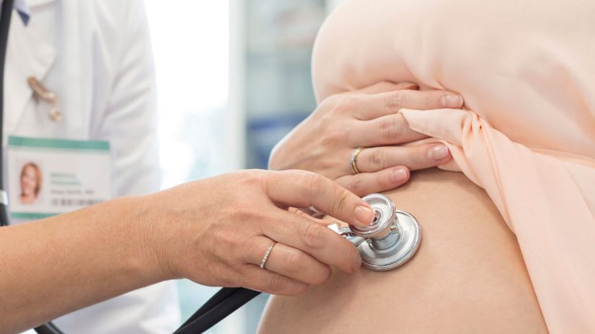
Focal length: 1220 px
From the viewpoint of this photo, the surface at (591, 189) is 71.7 centimetres away.
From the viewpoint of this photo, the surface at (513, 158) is 72.6 centimetres away.
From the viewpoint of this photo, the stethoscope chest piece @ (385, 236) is 72.8 centimetres away.
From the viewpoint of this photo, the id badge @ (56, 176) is 100.5 centimetres away.
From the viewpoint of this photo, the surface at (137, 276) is 76.1 centimetres away.
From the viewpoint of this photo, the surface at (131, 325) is 102.1 centimetres away.
